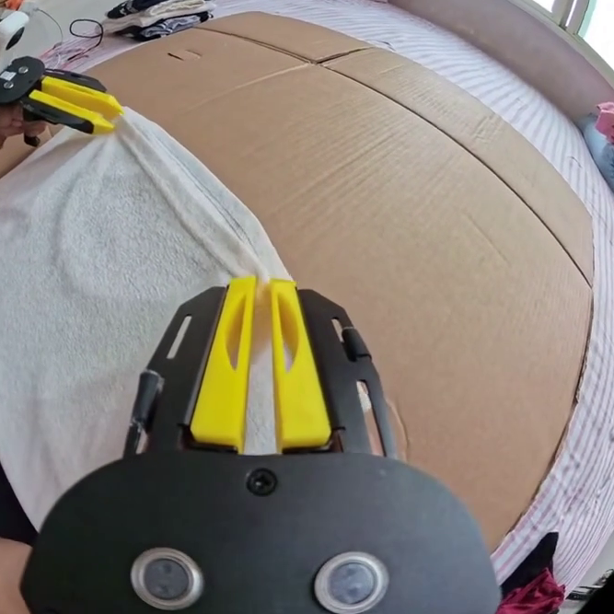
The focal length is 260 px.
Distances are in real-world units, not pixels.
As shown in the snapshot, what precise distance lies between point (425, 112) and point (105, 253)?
1.767 ft

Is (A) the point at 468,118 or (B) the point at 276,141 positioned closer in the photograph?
(B) the point at 276,141

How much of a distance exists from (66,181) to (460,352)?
0.504 metres

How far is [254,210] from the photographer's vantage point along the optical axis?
24.3 centimetres

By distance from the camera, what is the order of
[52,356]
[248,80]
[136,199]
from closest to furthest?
[52,356], [136,199], [248,80]

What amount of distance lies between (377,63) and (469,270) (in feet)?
1.683

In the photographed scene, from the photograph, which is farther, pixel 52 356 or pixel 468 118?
pixel 468 118

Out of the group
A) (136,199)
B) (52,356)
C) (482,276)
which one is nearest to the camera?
(52,356)

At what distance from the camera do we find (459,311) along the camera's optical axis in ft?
0.800

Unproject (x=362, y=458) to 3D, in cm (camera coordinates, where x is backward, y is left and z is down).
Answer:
(-5.4, -1.4, 3.5)

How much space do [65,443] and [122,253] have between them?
18.9cm

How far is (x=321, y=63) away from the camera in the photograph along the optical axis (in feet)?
1.244

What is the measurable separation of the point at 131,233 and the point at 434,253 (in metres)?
0.316

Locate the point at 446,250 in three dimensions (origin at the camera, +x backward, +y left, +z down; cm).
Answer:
(-26.5, -15.8, -5.8)

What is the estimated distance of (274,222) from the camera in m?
0.242

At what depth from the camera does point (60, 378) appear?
6.23 inches

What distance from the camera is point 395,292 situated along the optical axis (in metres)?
0.239

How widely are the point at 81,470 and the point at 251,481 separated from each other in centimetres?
22.2

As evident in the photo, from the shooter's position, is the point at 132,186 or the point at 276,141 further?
the point at 276,141

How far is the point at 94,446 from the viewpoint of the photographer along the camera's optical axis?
0.488ft

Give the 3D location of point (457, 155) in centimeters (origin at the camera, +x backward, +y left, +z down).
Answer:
(-33.1, -24.9, -22.7)

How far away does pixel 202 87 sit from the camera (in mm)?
311

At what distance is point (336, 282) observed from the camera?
0.233 metres
